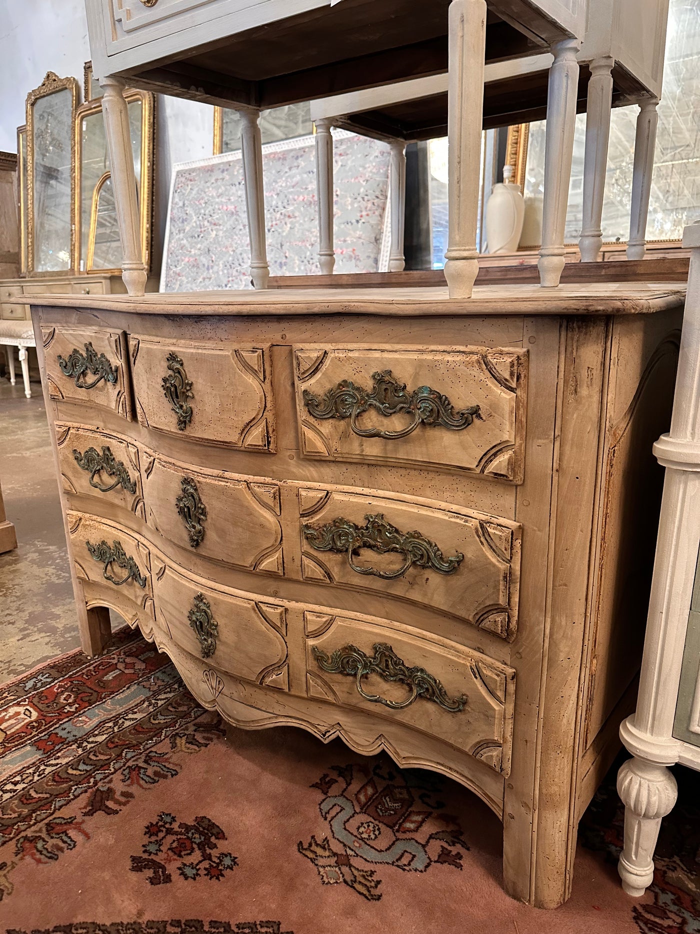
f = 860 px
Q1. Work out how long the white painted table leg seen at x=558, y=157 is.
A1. 0.44 meters

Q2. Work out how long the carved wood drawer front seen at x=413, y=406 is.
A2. 0.35 meters

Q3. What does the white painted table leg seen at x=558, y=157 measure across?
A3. 0.05 meters

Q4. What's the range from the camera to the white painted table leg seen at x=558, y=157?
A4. 1.53 meters

